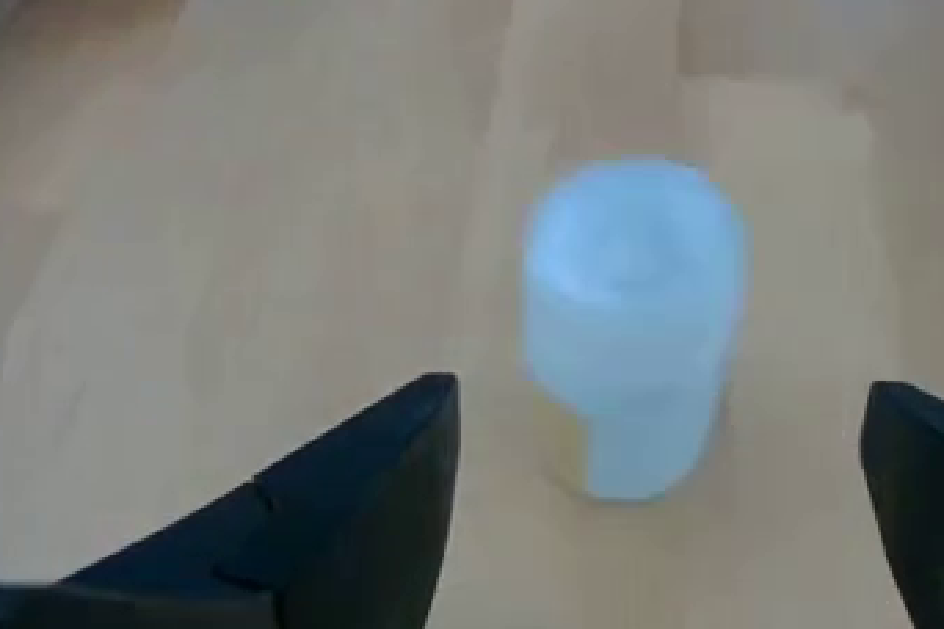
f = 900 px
If the camera rolled a full turn around its lens axis, which side of the image would the white bottle at [633, 324] be on, right or left? right
Would it be wrong to say the white bottle at [633, 324] is in the left half of the picture? yes
